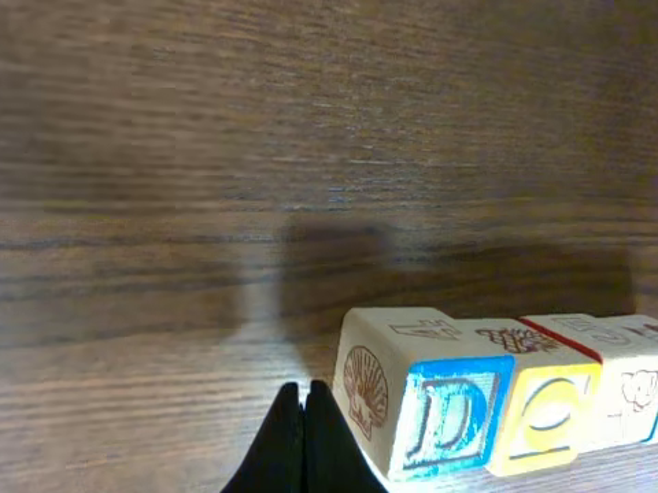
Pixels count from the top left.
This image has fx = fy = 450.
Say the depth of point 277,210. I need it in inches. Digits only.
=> 4.1
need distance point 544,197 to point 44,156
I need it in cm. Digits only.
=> 13.3
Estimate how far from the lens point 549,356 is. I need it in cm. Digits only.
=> 11.5
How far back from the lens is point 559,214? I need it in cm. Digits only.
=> 14.3
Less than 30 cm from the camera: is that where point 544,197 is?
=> yes
